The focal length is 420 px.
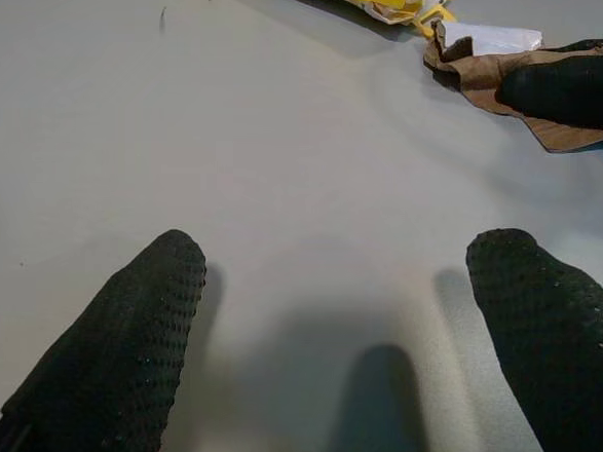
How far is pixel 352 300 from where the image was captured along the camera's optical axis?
116 mm

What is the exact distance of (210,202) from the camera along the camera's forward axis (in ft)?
0.430

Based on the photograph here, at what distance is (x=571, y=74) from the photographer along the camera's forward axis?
0.175m

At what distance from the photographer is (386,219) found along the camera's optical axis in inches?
5.23

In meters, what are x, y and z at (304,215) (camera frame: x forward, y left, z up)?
(0.131, -0.001, 0.003)

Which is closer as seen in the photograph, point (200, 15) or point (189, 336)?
point (189, 336)

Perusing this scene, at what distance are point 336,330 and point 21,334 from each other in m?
0.078

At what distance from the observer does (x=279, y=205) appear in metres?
0.133

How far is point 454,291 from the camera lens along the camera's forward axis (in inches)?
4.71

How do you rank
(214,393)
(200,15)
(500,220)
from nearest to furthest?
(214,393) < (500,220) < (200,15)

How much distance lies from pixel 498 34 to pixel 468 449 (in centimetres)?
19.8

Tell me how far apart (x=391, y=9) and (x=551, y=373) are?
213 millimetres

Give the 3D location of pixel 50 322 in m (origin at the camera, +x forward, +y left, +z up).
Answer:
(0.102, 0.062, -0.024)

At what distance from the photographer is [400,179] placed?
14.4cm

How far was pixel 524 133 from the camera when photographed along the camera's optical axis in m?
0.176

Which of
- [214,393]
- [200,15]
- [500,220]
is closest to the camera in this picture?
[214,393]

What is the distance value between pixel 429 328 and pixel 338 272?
0.029 m

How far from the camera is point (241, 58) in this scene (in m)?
0.184

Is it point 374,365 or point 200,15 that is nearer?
point 374,365

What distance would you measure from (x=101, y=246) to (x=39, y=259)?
0.63 inches

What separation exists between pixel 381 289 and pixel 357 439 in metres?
0.040

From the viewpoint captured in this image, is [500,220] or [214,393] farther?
[500,220]

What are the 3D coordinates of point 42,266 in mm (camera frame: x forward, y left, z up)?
(111, 70, -11)
